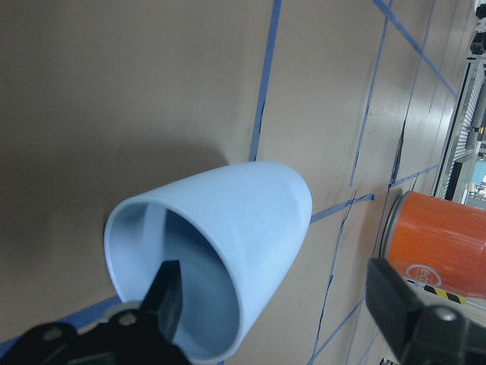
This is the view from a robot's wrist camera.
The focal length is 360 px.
To be in line with the cup at (x=228, y=243), the fingertips should slide two centimetres to the left.
